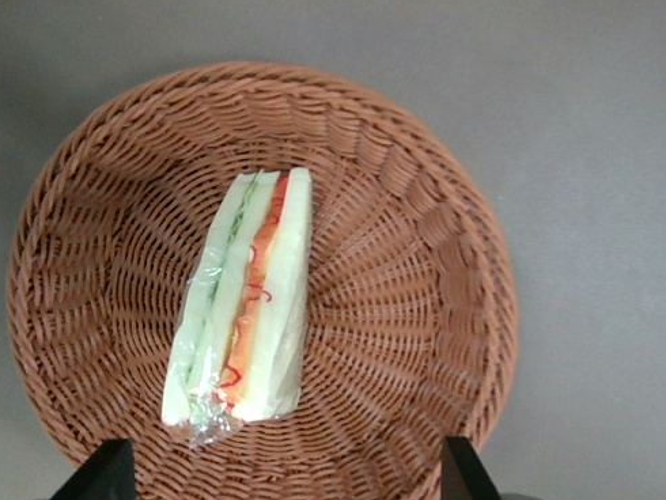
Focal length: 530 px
Query: Estimate the camera's range to point (470, 461).
Result: It's 0.128 m away.
Query: How far into the scene is point (74, 252), counting from the camera?
Result: Somewhere near 0.324 m.
Query: From the camera, how far is point (473, 303)?
Result: Approximately 0.298 m.
Query: How far into the scene is point (38, 213), counting from the camera?
Result: Close to 0.296 m.
Query: Could you check which is nearer to the camera, point (276, 182) or point (271, 484)?
Result: Point (276, 182).
Query: How far does the camera sit from point (642, 352)?
Result: Approximately 0.333 m.
Query: how far between point (473, 303) and point (74, 252)
Result: About 0.240 m.
